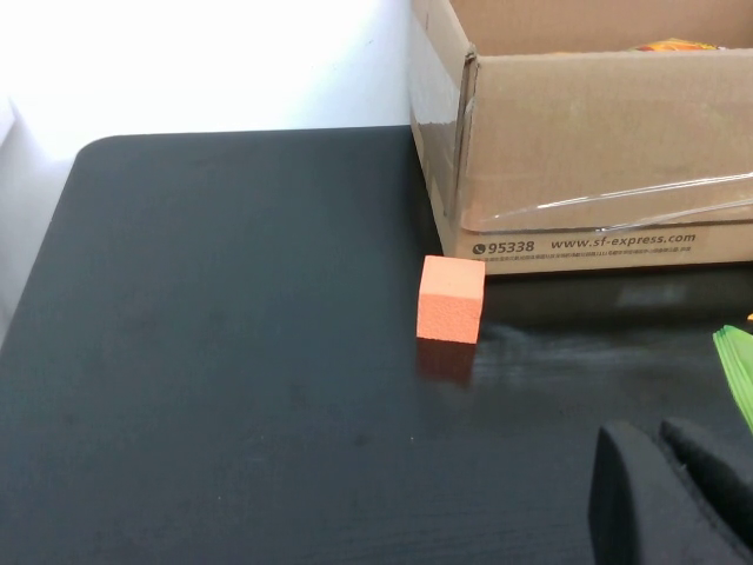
The width of the orange foam cube is 3.6 centimetres.
The depth of the orange foam cube is 41.5 centimetres.
Measured in 3D, the distance from the box @ <600, 155> to the orange foam cube @ <451, 293> is 11.9 centimetres.
Taking its longest dimension, the orange foam cube measures about 5.1 centimetres.
